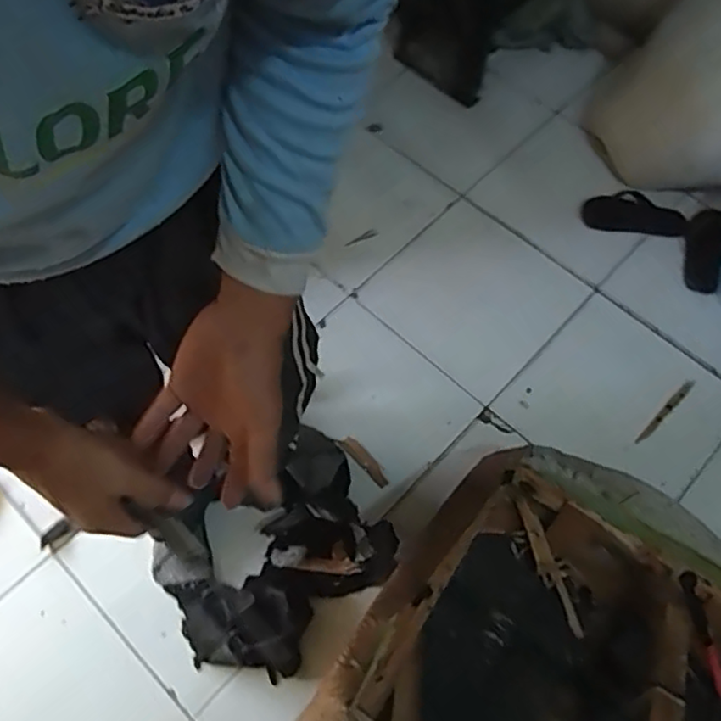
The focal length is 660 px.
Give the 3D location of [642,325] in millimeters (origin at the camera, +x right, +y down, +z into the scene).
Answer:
(608, -76, 1414)

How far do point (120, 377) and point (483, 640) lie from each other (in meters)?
0.663

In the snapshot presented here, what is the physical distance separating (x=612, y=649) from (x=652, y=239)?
0.894 m

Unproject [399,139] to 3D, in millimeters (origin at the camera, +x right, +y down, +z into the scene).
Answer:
(99, -555, 1647)

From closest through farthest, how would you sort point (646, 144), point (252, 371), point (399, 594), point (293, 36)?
1. point (293, 36)
2. point (252, 371)
3. point (399, 594)
4. point (646, 144)

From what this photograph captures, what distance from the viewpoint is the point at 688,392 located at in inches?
53.16

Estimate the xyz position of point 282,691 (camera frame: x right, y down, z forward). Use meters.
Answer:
(-0.130, 0.553, 1.094)

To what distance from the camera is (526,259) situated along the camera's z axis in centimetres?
149.7

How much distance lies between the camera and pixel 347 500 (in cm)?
123.1

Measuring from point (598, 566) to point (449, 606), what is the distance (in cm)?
27.4

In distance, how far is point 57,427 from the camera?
1.632 feet

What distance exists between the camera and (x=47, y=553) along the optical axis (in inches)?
46.92

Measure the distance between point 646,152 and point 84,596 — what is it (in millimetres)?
1475

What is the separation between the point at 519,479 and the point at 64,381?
2.472 feet

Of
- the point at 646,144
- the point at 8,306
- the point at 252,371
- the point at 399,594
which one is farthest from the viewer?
the point at 646,144

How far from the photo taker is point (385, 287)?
4.755 ft

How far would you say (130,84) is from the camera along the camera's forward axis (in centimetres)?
27.1

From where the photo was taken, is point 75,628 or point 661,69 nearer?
point 75,628

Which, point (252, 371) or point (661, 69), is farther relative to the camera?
point (661, 69)

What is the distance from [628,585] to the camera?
106.9 cm

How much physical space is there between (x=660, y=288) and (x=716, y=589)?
670 millimetres

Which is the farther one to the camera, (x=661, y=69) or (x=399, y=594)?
(x=661, y=69)

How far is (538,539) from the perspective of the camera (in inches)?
44.32
